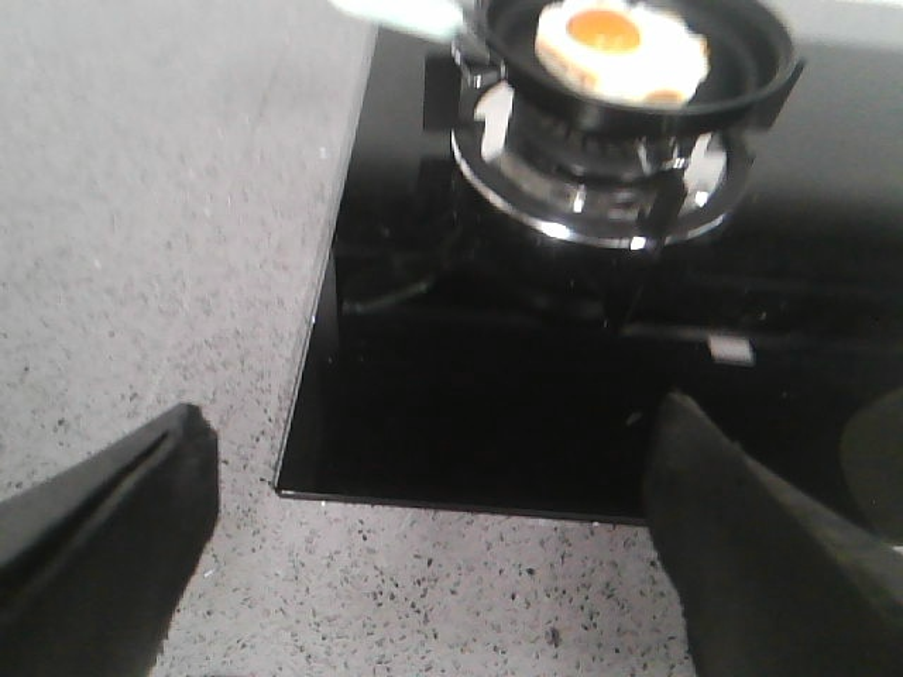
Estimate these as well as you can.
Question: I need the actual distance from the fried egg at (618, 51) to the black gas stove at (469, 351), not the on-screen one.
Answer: Around 17.6 centimetres.

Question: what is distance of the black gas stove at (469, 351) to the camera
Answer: Around 32.0 centimetres.

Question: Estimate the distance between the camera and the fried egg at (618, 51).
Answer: Around 36.0 centimetres.

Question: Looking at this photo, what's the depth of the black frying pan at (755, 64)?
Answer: Around 36.5 centimetres.

